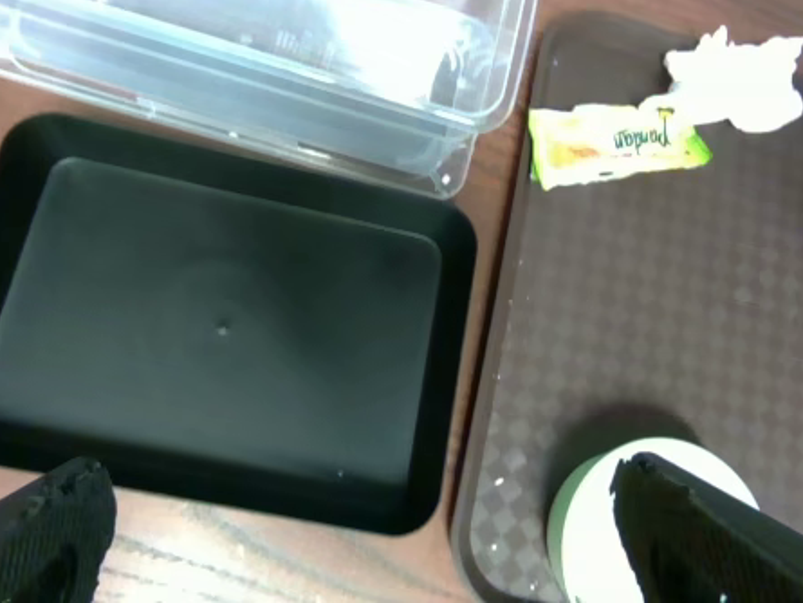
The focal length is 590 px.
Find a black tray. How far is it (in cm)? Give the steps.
Pixel: (197, 333)
Edges: (165, 492), (225, 156)
Apparent size = √((225 - 165)² + (492 - 156)²) = 341 px
True size ≈ 19.4 cm
Depth = focal length × true size / apparent size = 590 × 19.4 / 341 = 33.6 cm
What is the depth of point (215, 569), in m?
0.317
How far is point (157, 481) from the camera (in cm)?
32.1
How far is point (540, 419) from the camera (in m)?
0.358
